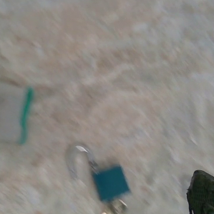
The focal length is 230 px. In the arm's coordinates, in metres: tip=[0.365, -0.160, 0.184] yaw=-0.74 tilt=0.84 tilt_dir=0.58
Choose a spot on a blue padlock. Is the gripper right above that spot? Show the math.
Blue padlock: at (110, 182)
Spot straight below the gripper: (37, 184)
Error right in the image ≈ 0.083 m
Error up in the image ≈ 0.003 m
Image right, in the arm's axes = (cos(yaw), sin(yaw)) = (cos(-0.74), sin(-0.74)) = (0.738, -0.674)
Image up, in the arm's axes = (-sin(yaw), cos(yaw)) = (0.674, 0.738)
Move = error right * image right + error up * image up = 0.083 * (0.738, -0.674) + 0.003 * (0.674, 0.738) = (0.063, -0.054) m
Goal = tip + move = (0.365, -0.160) + (0.063, -0.054) = (0.428, -0.214) m
Length of the move = sqrt(0.063^2 + (-0.054)^2) = 0.083 m
Lined up (within 0.02 m)? 0.083 >= 0.02, so no
